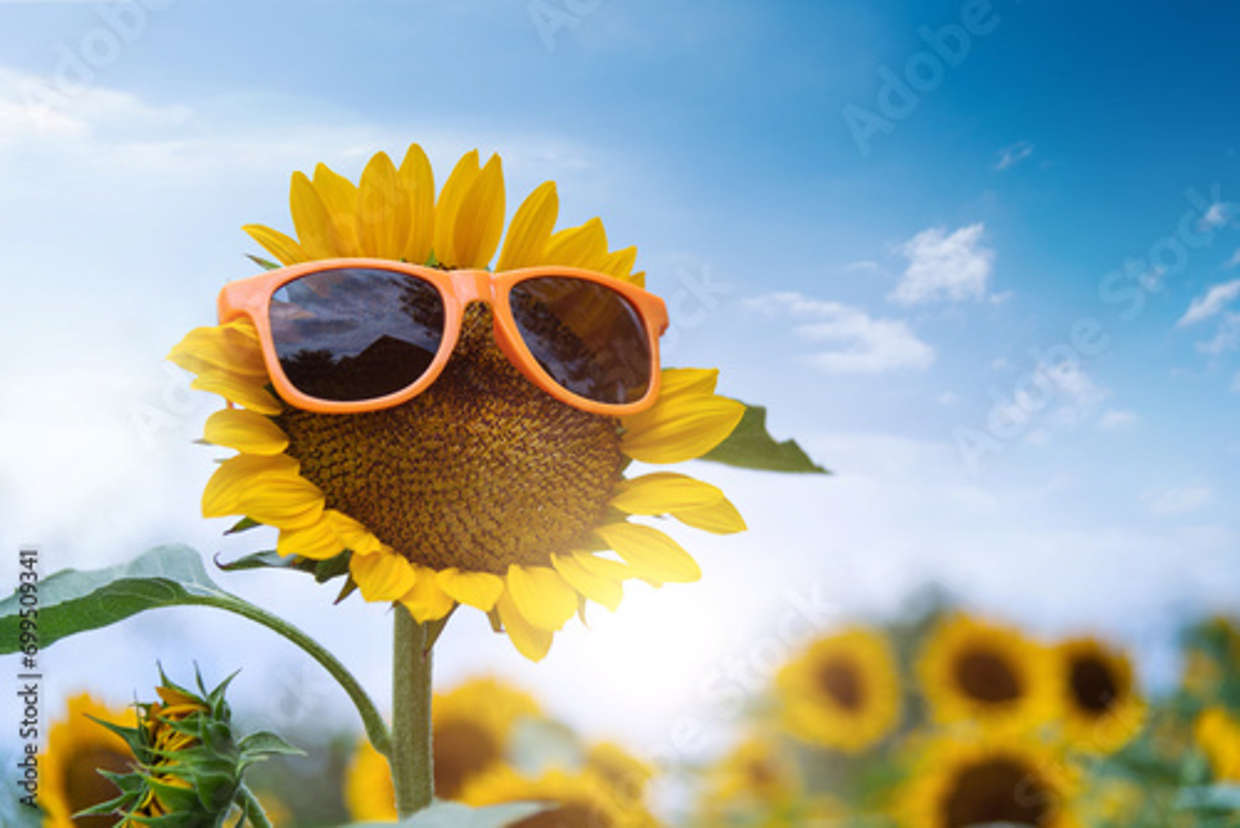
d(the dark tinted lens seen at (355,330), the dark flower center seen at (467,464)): 6.1 centimetres
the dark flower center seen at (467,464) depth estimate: 58.0 centimetres
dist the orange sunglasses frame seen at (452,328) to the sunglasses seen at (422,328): 1.0 centimetres
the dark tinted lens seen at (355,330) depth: 60.0 centimetres
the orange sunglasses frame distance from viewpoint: 60.2 centimetres
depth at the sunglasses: 60.2 centimetres
